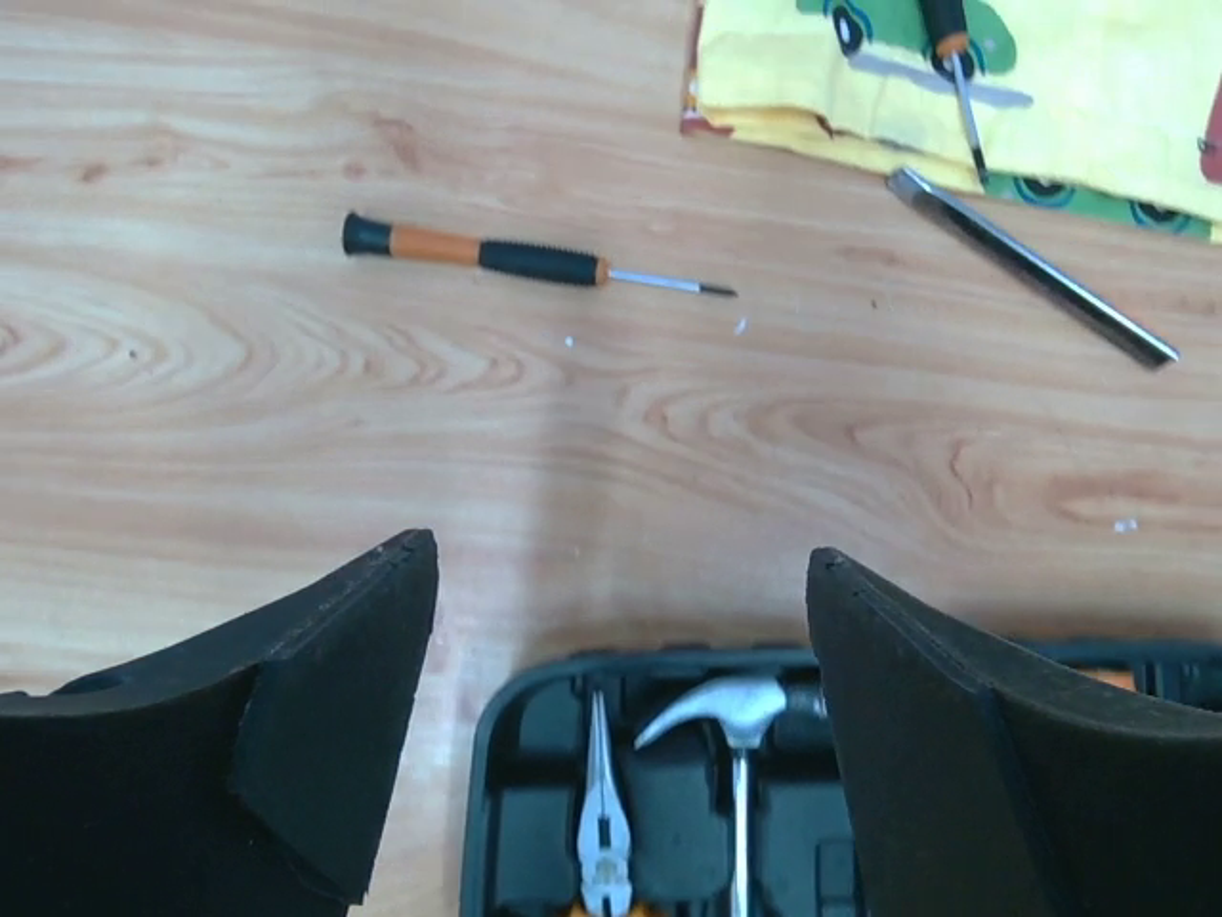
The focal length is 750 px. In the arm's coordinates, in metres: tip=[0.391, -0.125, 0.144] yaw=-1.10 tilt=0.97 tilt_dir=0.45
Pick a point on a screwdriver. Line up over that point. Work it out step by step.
Screwdriver: at (367, 237)
Where the gripper would land: (611, 548)
Offset right in the image: about -0.090 m
Offset up in the image: about 0.108 m
Image right, in the arm's axes = (cos(yaw), sin(yaw)) = (cos(-1.10), sin(-1.10)) = (0.454, -0.891)
Image up, in the arm's axes = (-sin(yaw), cos(yaw)) = (0.891, 0.454)
Move = offset right * image right + offset up * image up = -0.090 * (0.454, -0.891) + 0.108 * (0.891, 0.454) = (0.055, 0.129) m
New position = tip + move = (0.391, -0.125) + (0.055, 0.129) = (0.446, 0.004) m
Length of the move = sqrt(0.055^2 + 0.129^2) = 0.140 m
Lined up to begin with (within 0.02 m)? 0.140 >= 0.02, so no
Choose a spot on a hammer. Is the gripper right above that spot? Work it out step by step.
Hammer: at (745, 702)
Where the gripper would land: (611, 548)
Offset right in the image: about 0.047 m
Offset up in the image: about -0.050 m
Image right, in the arm's axes = (cos(yaw), sin(yaw)) = (cos(-1.10), sin(-1.10)) = (0.454, -0.891)
Image up, in the arm's axes = (-sin(yaw), cos(yaw)) = (0.891, 0.454)
Move = offset right * image right + offset up * image up = 0.047 * (0.454, -0.891) + (-0.050) * (0.891, 0.454) = (-0.023, -0.065) m
New position = tip + move = (0.391, -0.125) + (-0.023, -0.065) = (0.368, -0.190) m
Length of the move = sqrt((-0.023)^2 + (-0.065)^2) = 0.069 m
Lined up (within 0.02 m)? 0.069 >= 0.02, so no
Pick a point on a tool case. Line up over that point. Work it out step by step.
Tool case: at (527, 765)
Where the gripper would land: (611, 548)
Offset right in the image: about -0.026 m
Offset up in the image: about -0.073 m
Image right, in the arm's axes = (cos(yaw), sin(yaw)) = (cos(-1.10), sin(-1.10)) = (0.454, -0.891)
Image up, in the arm's axes = (-sin(yaw), cos(yaw)) = (0.891, 0.454)
Move = offset right * image right + offset up * image up = -0.026 * (0.454, -0.891) + (-0.073) * (0.891, 0.454) = (-0.077, -0.010) m
New position = tip + move = (0.391, -0.125) + (-0.077, -0.010) = (0.314, -0.135) m
Length of the move = sqrt((-0.077)^2 + (-0.010)^2) = 0.078 m
Lined up to begin with (within 0.02 m)? 0.078 >= 0.02, so no
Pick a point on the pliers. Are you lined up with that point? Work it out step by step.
Pliers: at (604, 839)
Where the gripper would land: (611, 548)
Offset right in the image: about 0.000 m
Offset up in the image: about -0.095 m
Image right, in the arm's axes = (cos(yaw), sin(yaw)) = (cos(-1.10), sin(-1.10)) = (0.454, -0.891)
Image up, in the arm's axes = (-sin(yaw), cos(yaw)) = (0.891, 0.454)
Move = offset right * image right + offset up * image up = 0.000 * (0.454, -0.891) + (-0.095) * (0.891, 0.454) = (-0.085, -0.043) m
New position = tip + move = (0.391, -0.125) + (-0.085, -0.043) = (0.306, -0.168) m
Length of the move = sqrt((-0.085)^2 + (-0.043)^2) = 0.095 m
Lined up (within 0.02 m)? 0.095 >= 0.02, so no
